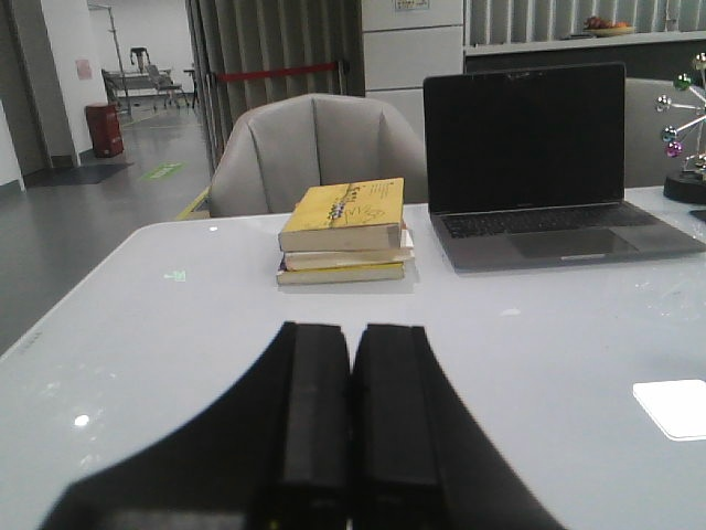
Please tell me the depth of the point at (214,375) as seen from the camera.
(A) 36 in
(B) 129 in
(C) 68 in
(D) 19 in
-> (D) 19 in
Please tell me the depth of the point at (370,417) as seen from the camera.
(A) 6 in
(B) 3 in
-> (B) 3 in
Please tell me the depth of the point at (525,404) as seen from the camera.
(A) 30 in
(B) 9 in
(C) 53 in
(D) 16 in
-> (D) 16 in
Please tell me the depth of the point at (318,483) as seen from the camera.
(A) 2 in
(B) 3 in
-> (B) 3 in
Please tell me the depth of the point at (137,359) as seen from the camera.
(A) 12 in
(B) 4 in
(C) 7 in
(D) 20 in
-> (D) 20 in
